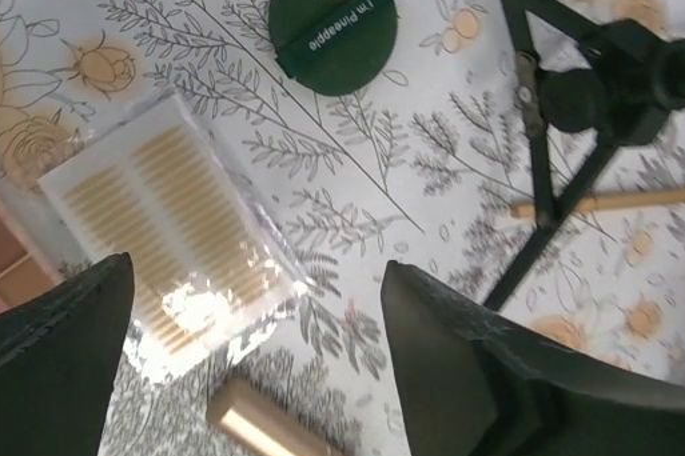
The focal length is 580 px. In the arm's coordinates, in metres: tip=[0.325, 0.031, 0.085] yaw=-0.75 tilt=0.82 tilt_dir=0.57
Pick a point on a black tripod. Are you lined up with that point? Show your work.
Black tripod: at (649, 75)
Where the gripper would land if it went straight down: (206, 238)
Error right in the picture ≈ 0.127 m
Error up in the picture ≈ 0.057 m
Picture right, in the arm's axes = (cos(yaw), sin(yaw)) = (cos(-0.75), sin(-0.75)) = (0.732, -0.682)
Picture up, in the arm's axes = (-sin(yaw), cos(yaw)) = (0.682, 0.732)
Move = error right * picture right + error up * picture up = 0.127 * (0.732, -0.682) + 0.057 * (0.682, 0.732) = (0.132, -0.045) m
Target = tip + move = (0.325, 0.031) + (0.132, -0.045) = (0.457, -0.014) m
Length of the move = sqrt(0.132^2 + (-0.045)^2) = 0.139 m
Lined up (within 0.02 m)? 0.139 >= 0.02, so no
